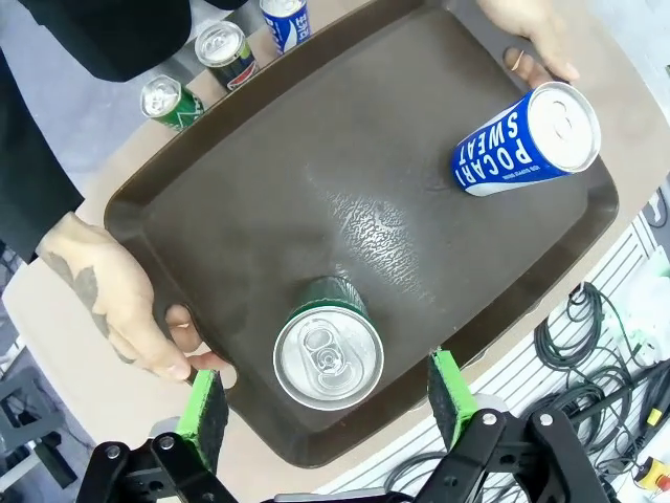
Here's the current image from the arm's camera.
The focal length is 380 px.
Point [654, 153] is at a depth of 49cm.
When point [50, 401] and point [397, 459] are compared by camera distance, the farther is point [50, 401].
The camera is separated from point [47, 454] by 136cm.
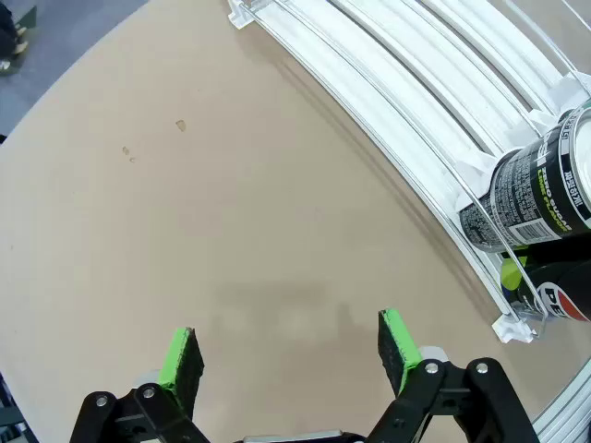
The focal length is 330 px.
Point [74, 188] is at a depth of 27cm.
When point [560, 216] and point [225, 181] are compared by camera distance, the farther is point [225, 181].
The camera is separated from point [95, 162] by 28cm.
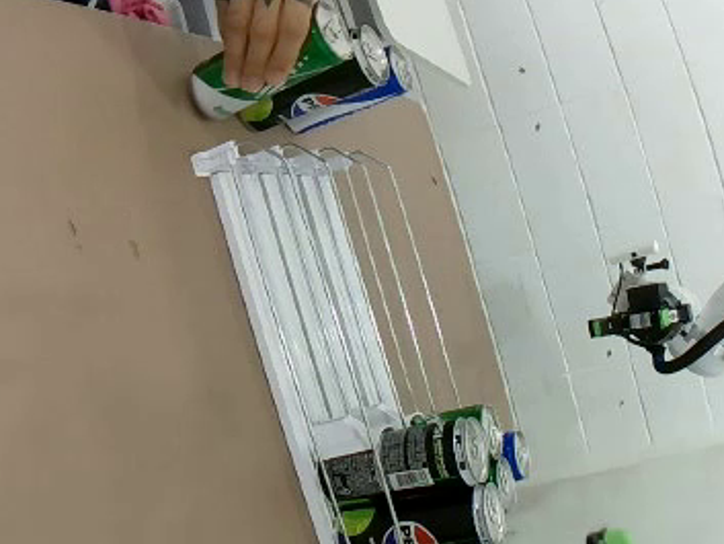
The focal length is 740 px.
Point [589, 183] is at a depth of 127cm.
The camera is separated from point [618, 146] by 124cm.
